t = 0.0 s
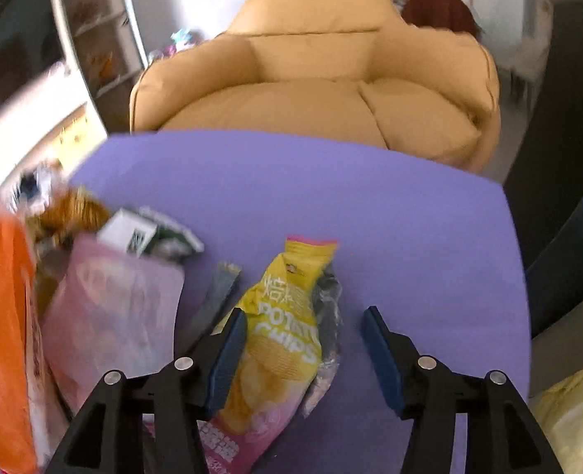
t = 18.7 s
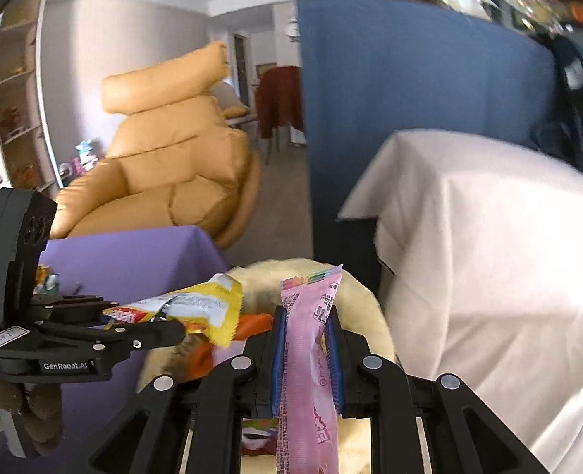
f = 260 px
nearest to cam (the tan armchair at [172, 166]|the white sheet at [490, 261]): white sheet
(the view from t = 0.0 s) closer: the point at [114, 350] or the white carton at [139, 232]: point at [114, 350]
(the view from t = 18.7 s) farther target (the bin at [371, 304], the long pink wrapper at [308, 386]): bin
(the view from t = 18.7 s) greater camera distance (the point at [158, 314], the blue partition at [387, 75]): blue partition at [387, 75]
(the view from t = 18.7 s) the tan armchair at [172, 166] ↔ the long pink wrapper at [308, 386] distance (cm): 102.8
